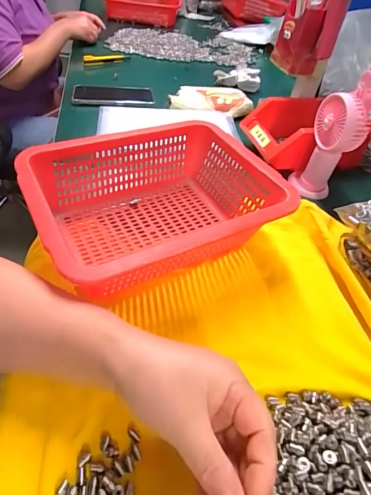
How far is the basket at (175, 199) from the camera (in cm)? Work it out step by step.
Edge pixels: (42, 244), (265, 162)
Real span: about 27.1 cm
Span in pixels = sqrt((265 - 42)^2 + (244 - 162)^2) = 238 px
Focal length: about 340 px
Distance from the camera = focal length * real span / span in pixels = 340 * 27.1 / 238 = 38.7 cm
